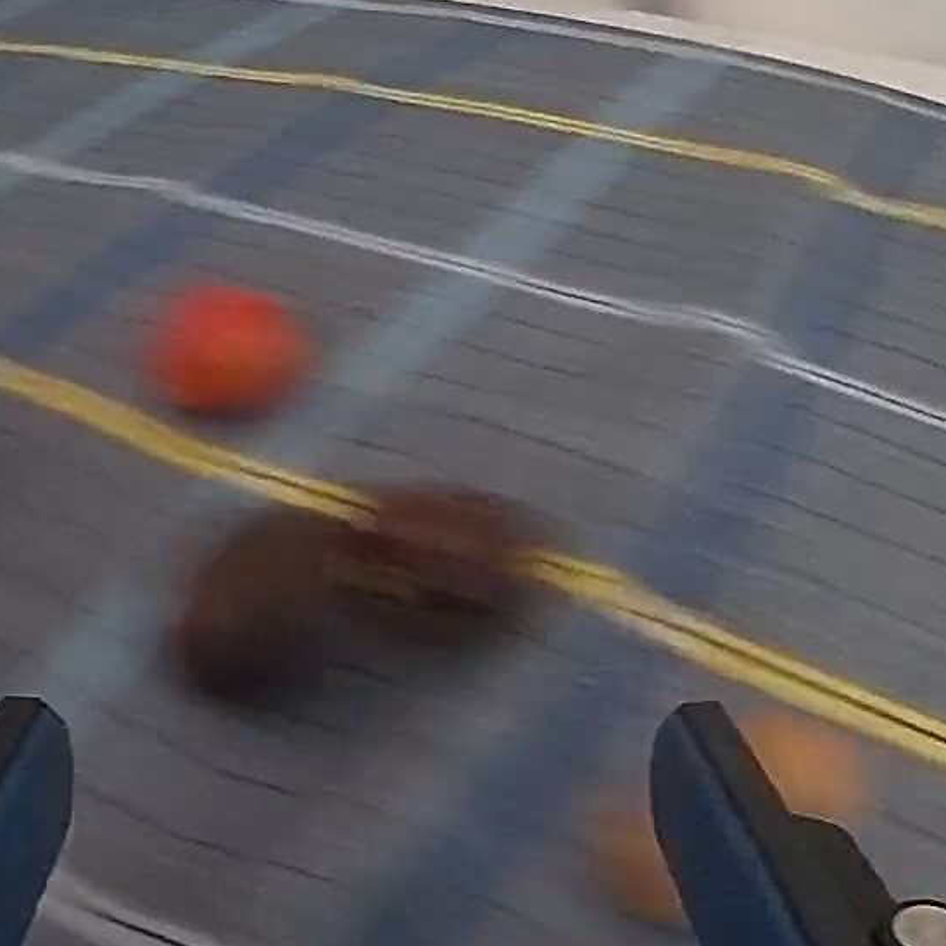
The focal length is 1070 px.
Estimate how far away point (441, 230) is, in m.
0.345
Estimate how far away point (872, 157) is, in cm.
37.3
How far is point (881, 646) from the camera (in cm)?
20.3
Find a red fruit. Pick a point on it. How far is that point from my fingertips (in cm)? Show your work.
Where the fingertips would meet: at (363, 727), depth ~ 12.9 cm
Red fruit: at (227, 346), depth ~ 26.4 cm
Ahead = object depth - fingertip depth = 26.4 - 12.9 = 13.5 cm
Right of the fingertips ~ -3.3 cm
Down from the fingertips ~ -5.9 cm
Straight-line distance = sqrt(ahead**2 + right**2 + down**2) = sqrt(13.5**2 + (-3.3)**2 + (-5.9)**2) = 15.1 cm
